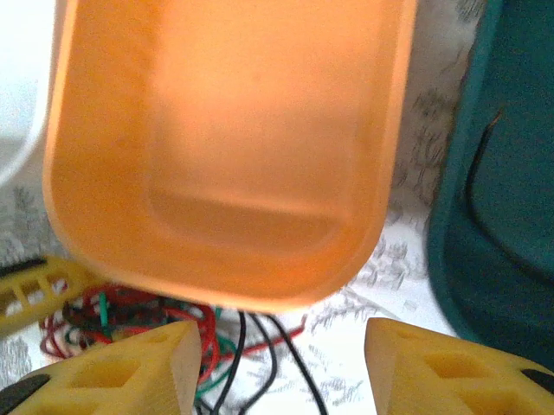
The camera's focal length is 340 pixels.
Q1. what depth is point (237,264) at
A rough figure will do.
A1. 20 cm

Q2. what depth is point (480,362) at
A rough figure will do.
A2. 7 cm

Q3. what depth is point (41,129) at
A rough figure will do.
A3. 17 cm

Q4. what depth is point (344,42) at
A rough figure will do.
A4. 20 cm

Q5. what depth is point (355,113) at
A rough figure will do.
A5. 20 cm

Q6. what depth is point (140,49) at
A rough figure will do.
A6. 21 cm

